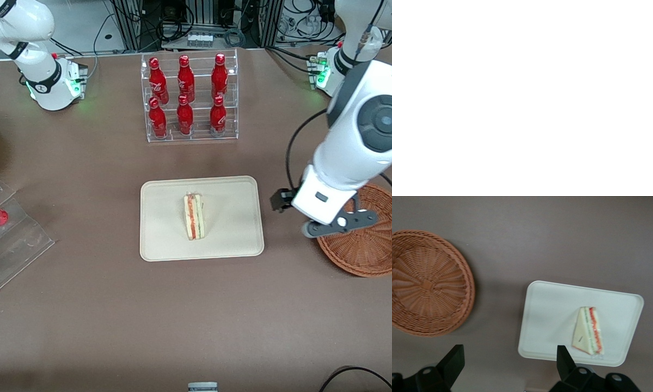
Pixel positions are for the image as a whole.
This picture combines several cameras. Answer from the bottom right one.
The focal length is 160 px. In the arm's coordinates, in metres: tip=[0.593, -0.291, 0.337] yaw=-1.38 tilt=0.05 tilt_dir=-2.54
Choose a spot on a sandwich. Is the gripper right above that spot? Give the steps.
Sandwich: pixel (588, 331)
Spot straight below the gripper: (516, 290)
Gap right in the image: about 0.209 m
Gap up in the image: about -0.116 m
Image right, in the arm's axes = (cos(yaw), sin(yaw)) = (cos(-1.38), sin(-1.38)) = (0.190, -0.982)
Image up, in the arm's axes = (-sin(yaw), cos(yaw)) = (0.982, 0.190)
Move = gap right * image right + gap up * image up = 0.209 * (0.190, -0.982) + (-0.116) * (0.982, 0.190) = (-0.074, -0.227) m
Target = tip + move = (0.593, -0.291) + (-0.074, -0.227) = (0.519, -0.518) m
Distance to move = sqrt((-0.074)^2 + (-0.227)^2) = 0.239 m
Lined up (within 0.02 m)? 0.239 >= 0.02, so no
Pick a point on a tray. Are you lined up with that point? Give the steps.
Tray: pixel (547, 318)
Spot straight below the gripper: (516, 290)
Gap right in the image: about 0.097 m
Gap up in the image: about -0.096 m
Image right, in the arm's axes = (cos(yaw), sin(yaw)) = (cos(-1.38), sin(-1.38)) = (0.190, -0.982)
Image up, in the arm's axes = (-sin(yaw), cos(yaw)) = (0.982, 0.190)
Move = gap right * image right + gap up * image up = 0.097 * (0.190, -0.982) + (-0.096) * (0.982, 0.190) = (-0.076, -0.113) m
Target = tip + move = (0.593, -0.291) + (-0.076, -0.113) = (0.517, -0.404) m
Distance to move = sqrt((-0.076)^2 + (-0.113)^2) = 0.136 m
Lined up (within 0.02 m)? 0.136 >= 0.02, so no
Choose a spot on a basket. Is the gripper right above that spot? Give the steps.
Basket: pixel (426, 284)
Spot straight below the gripper: (516, 290)
Gap right in the image: about -0.265 m
Gap up in the image: about 0.026 m
Image right, in the arm's axes = (cos(yaw), sin(yaw)) = (cos(-1.38), sin(-1.38)) = (0.190, -0.982)
Image up, in the arm's axes = (-sin(yaw), cos(yaw)) = (0.982, 0.190)
Move = gap right * image right + gap up * image up = -0.265 * (0.190, -0.982) + 0.026 * (0.982, 0.190) = (-0.025, 0.265) m
Target = tip + move = (0.593, -0.291) + (-0.025, 0.265) = (0.568, -0.026) m
Distance to move = sqrt((-0.025)^2 + 0.265^2) = 0.266 m
Lined up (within 0.02 m)? 0.266 >= 0.02, so no
